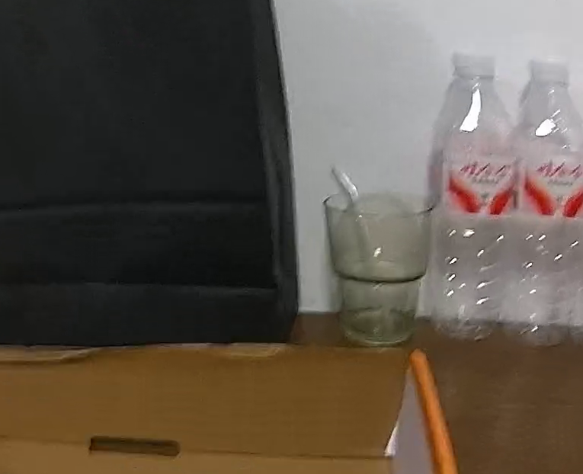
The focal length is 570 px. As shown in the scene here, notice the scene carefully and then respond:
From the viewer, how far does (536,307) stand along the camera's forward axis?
45.1 centimetres

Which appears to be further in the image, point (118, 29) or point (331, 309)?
point (331, 309)

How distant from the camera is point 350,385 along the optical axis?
29.5 cm

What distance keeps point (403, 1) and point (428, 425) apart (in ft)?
1.132

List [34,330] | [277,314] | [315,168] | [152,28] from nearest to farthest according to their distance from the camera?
1. [152,28]
2. [277,314]
3. [34,330]
4. [315,168]

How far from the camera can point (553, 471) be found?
0.962 ft

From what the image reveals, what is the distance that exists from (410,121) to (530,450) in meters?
0.275

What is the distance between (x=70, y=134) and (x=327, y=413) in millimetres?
267

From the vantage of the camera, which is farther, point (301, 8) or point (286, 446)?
point (301, 8)

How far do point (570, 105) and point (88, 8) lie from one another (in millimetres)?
363

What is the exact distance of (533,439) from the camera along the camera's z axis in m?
0.323

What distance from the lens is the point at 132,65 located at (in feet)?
1.217

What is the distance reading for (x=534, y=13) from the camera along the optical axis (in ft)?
1.367

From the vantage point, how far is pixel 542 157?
0.403m

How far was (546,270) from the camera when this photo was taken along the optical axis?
0.433m

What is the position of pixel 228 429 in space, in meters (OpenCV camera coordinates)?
(-0.035, 0.110, 0.309)

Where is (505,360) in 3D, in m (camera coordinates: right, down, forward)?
(0.172, 0.088, 0.421)

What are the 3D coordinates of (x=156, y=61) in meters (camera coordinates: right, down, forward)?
(-0.086, -0.122, 0.366)

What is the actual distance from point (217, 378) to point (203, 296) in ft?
0.377

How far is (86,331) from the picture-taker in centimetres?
43.1

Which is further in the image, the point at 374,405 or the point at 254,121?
the point at 254,121

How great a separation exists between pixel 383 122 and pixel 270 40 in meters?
0.119

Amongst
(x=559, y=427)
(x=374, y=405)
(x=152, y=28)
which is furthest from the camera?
(x=152, y=28)
